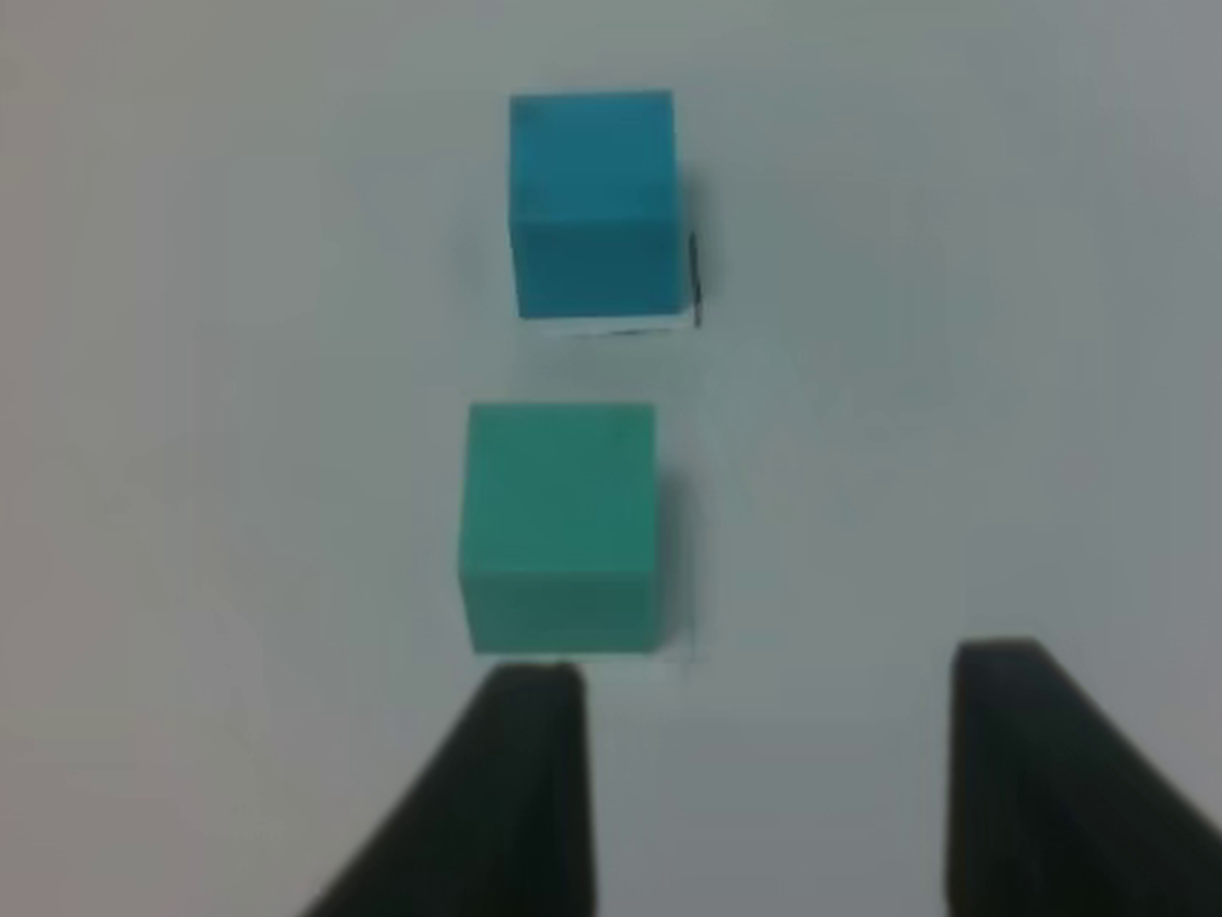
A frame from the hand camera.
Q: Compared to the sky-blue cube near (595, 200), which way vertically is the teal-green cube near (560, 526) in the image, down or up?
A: down
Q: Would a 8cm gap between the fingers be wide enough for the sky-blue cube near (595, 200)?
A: yep
